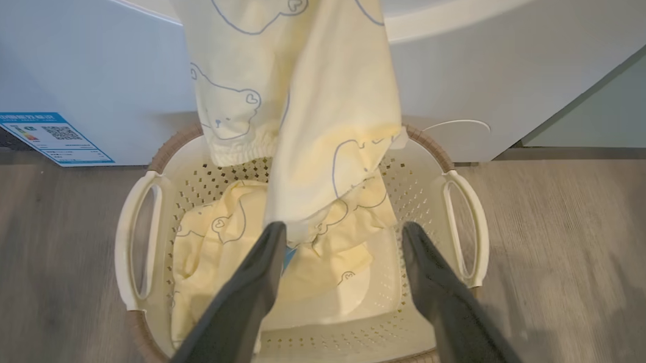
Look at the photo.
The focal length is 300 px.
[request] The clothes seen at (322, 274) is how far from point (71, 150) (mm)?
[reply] about 322 millimetres
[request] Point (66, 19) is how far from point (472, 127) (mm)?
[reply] about 374 millimetres
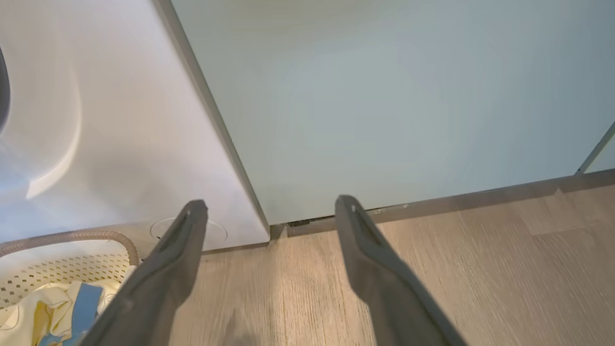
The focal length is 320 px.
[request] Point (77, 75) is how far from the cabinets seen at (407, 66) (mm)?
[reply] about 269 millimetres
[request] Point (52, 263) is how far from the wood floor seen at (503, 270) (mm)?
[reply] about 663 millimetres
